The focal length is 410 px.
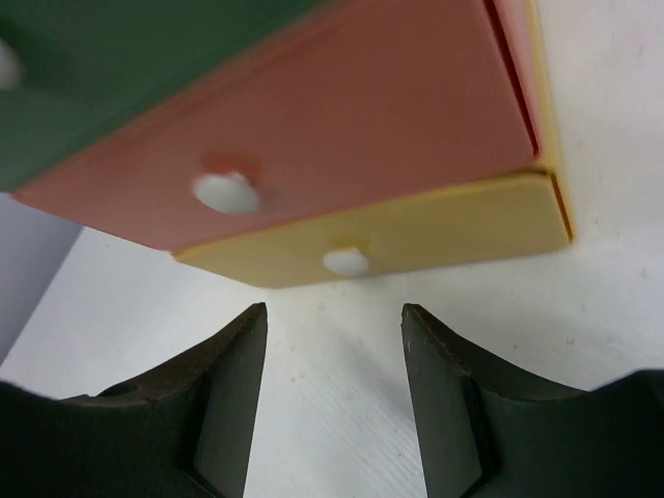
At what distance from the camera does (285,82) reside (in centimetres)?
9.8

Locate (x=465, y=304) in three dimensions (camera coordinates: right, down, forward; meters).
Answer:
(0.061, 0.025, 0.194)

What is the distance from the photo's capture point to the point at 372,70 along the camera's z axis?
92mm

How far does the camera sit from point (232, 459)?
0.102 metres

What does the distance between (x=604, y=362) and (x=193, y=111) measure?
17.0cm

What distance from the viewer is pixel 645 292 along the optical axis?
0.156 m

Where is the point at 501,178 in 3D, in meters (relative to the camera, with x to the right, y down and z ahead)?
(0.053, -0.023, 0.130)

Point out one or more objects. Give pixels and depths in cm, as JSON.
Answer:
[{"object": "orange drawer", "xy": [343, 114], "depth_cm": 10.7}, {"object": "yellow drawer", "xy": [415, 222], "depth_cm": 16.1}]

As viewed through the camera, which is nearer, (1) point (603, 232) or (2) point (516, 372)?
(2) point (516, 372)

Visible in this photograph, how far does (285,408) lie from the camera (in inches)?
9.20

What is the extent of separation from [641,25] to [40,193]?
0.901 feet

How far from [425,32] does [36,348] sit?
0.531m

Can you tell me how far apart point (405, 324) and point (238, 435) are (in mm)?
64

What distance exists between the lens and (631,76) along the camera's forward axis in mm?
186

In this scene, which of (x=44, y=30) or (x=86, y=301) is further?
(x=86, y=301)

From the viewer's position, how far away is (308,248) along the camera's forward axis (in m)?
0.195

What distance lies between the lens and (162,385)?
7.8cm
